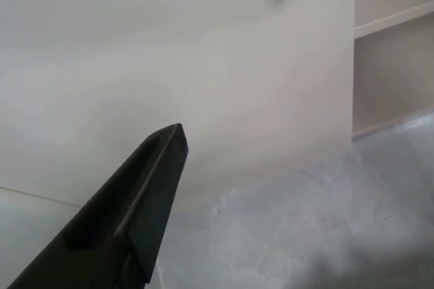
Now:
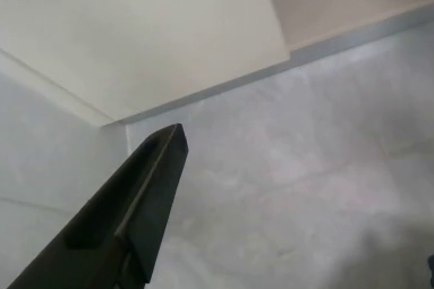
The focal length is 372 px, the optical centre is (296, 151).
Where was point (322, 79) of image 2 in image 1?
[379, 158]
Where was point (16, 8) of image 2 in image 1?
[48, 151]
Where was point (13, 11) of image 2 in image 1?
[43, 155]
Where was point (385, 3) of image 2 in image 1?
out of view
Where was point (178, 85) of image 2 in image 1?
[224, 182]
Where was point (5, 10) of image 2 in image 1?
[33, 155]
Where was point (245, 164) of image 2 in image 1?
[297, 263]
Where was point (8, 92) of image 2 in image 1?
[26, 228]
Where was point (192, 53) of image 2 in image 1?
[248, 156]
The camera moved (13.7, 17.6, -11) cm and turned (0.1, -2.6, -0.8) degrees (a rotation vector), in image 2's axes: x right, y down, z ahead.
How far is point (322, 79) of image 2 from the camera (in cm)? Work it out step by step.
Same point in image 1: (379, 158)
Lens distortion: small
With the camera's turn undone = (379, 158) rotated by (-0.1, 2.6, 0.8) degrees = (397, 160)
Parallax in y = 160 - 79 = 81 px
Pixels from centre = 160 - 151 = 9 px
Depth = (focal length * move down - pixels from centre * move ahead) / parallax = (372 * 17.6 - 9 * (-11)) / 81 = (6547.2 - (-99)) / 81 = 6646.2 / 81 = 82.1 cm
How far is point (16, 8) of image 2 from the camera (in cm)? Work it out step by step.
Same point in image 1: (48, 151)
Lens distortion: small
With the camera's turn undone = (48, 151) rotated by (-0.1, 2.6, 0.8) degrees = (72, 148)
Parallax in y = 148 - 8 = 140 px
Pixels from centre = 148 - 151 = -3 px
Depth = (focal length * move down - pixels from centre * move ahead) / parallax = (372 * 17.6 - (-3) * (-11)) / 140 = (6547.2 - 33) / 140 = 6514.2 / 140 = 46.5 cm
